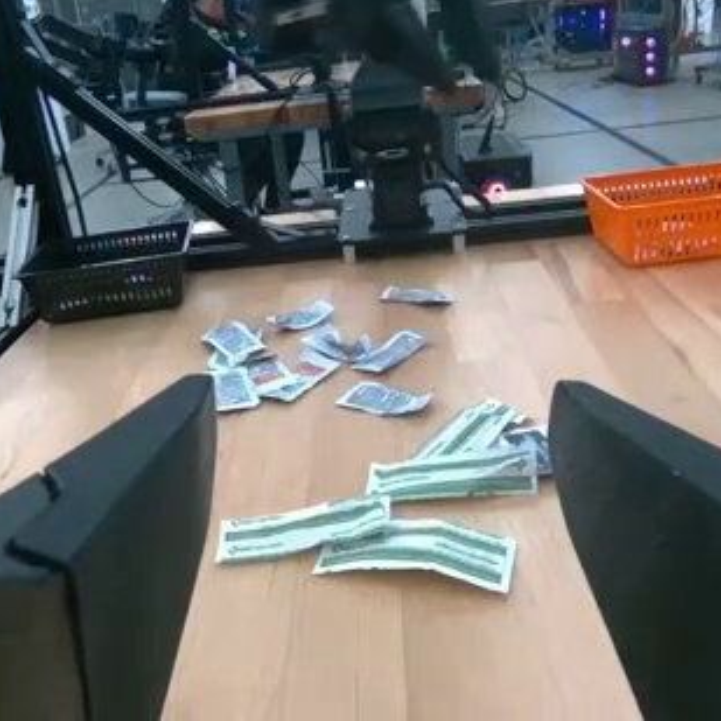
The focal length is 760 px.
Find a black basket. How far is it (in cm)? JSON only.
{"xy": [99, 276], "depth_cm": 67.7}
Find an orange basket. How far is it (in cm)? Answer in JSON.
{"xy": [691, 211], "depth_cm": 62.8}
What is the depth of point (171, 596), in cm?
8.4
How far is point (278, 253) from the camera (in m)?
0.780
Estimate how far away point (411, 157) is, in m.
0.737
